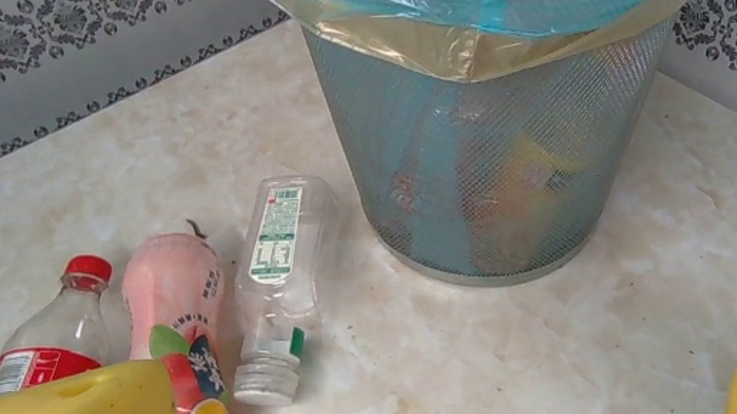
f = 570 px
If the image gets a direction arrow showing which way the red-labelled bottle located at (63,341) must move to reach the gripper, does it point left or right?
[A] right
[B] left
[A] right
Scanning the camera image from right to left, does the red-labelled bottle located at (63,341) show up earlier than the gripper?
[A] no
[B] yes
[A] no
